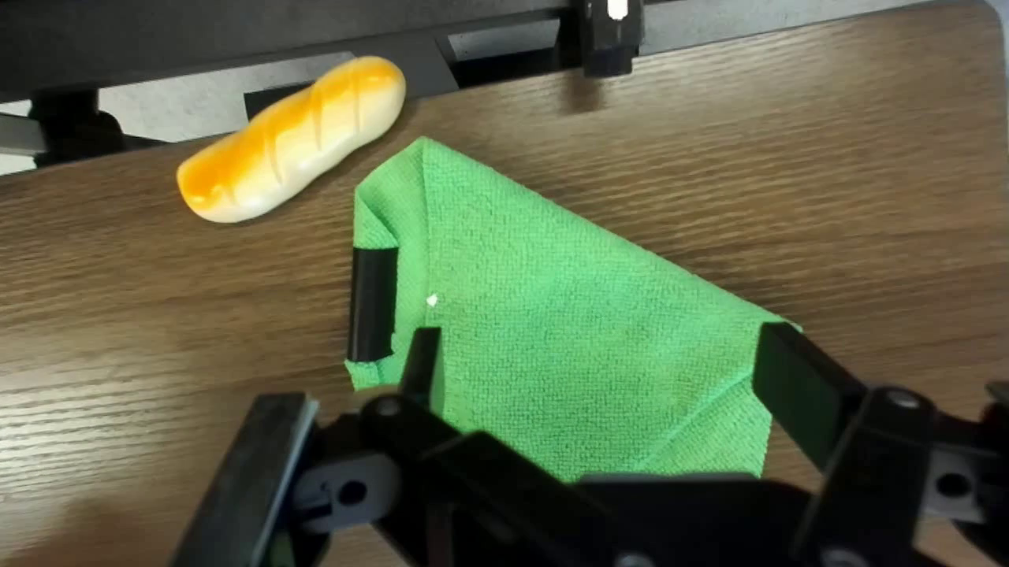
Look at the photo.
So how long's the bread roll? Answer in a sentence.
My estimate is 10.5 centimeters.
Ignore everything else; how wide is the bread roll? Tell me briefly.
roughly 3.4 centimeters
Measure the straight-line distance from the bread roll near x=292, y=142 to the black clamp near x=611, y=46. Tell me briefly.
Roughly 13.1 centimeters.
